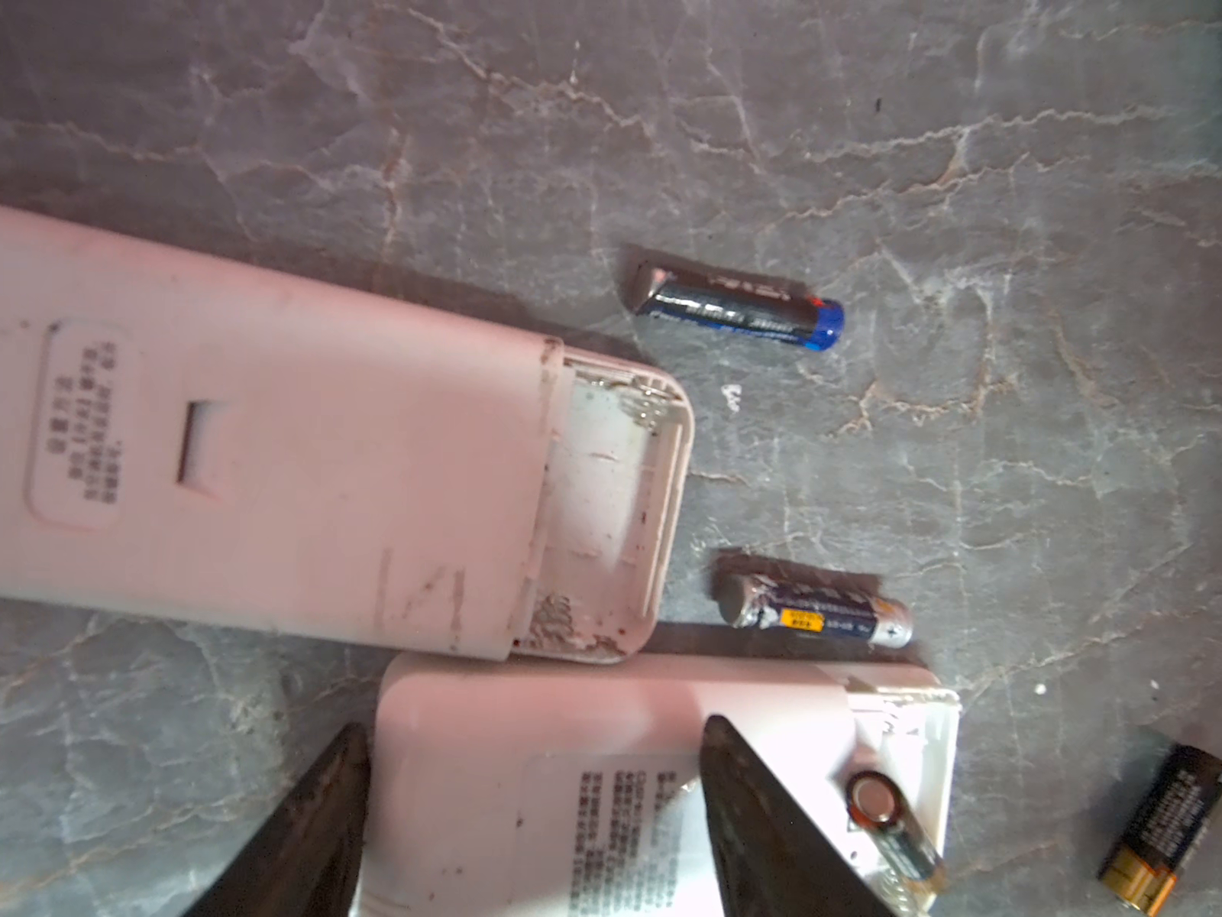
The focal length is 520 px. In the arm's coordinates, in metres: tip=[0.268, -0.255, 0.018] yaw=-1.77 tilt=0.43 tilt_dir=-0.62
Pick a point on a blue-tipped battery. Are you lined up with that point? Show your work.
Blue-tipped battery: at (716, 300)
Spot straight below the gripper: (530, 753)
Gap right in the picture ≈ 0.037 m
Gap up in the picture ≈ 0.078 m
Picture right, in the arm's axes = (cos(yaw), sin(yaw)) = (cos(-1.77), sin(-1.77)) = (-0.198, -0.980)
Picture up, in the arm's axes = (-sin(yaw), cos(yaw)) = (0.980, -0.198)
Move = gap right * picture right + gap up * picture up = 0.037 * (-0.198, -0.980) + 0.078 * (0.980, -0.198) = (0.069, -0.052) m
Target = tip + move = (0.268, -0.255) + (0.069, -0.052) = (0.337, -0.307) m
Length of the move = sqrt(0.069^2 + (-0.052)^2) = 0.086 m
Lined up (within 0.02 m)? 0.086 >= 0.02, so no
